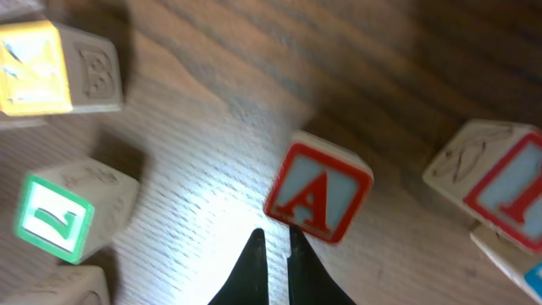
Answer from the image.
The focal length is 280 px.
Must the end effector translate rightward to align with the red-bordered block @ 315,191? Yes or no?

Yes.

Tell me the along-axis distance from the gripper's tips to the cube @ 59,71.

Approx. 28 millimeters.

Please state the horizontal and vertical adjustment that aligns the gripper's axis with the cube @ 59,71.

Left by 74 millimeters, up by 57 millimeters.

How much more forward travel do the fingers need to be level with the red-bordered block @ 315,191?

Approx. 6 millimeters.

